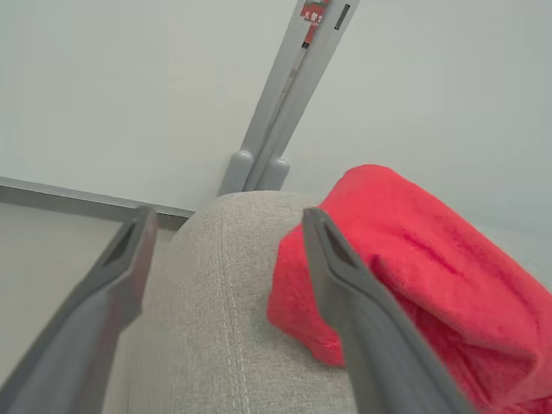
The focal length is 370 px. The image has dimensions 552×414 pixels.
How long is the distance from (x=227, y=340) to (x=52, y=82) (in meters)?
0.46

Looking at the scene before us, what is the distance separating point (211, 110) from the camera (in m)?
0.57

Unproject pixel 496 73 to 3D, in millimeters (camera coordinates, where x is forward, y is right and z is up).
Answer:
(641, 354, 217)

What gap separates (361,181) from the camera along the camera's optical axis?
0.815 feet

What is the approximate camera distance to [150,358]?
1.010 ft

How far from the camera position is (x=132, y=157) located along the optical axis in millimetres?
596

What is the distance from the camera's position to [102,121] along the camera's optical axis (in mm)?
542

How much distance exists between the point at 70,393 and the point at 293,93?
57.7 cm

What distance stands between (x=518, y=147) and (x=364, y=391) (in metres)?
0.83

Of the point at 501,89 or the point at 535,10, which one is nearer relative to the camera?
the point at 535,10

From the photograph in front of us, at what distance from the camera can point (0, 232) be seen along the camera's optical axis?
0.57 m

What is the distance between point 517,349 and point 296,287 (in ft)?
0.37

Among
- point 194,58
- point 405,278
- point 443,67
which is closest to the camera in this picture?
point 405,278

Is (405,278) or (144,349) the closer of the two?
(405,278)

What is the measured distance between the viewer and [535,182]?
32.77 inches

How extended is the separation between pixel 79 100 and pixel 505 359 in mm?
565

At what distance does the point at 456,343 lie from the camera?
22.3 cm

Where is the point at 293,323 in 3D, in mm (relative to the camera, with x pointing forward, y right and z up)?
(226, 10, -68)

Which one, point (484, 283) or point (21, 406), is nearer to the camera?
point (21, 406)

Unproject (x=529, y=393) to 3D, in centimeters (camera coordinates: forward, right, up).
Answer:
(22.1, 13.5, -10.0)

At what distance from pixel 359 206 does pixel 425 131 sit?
52.4 cm

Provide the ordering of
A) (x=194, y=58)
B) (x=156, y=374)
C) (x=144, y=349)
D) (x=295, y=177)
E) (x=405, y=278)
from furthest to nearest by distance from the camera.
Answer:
1. (x=295, y=177)
2. (x=194, y=58)
3. (x=144, y=349)
4. (x=156, y=374)
5. (x=405, y=278)

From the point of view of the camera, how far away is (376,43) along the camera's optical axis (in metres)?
0.57
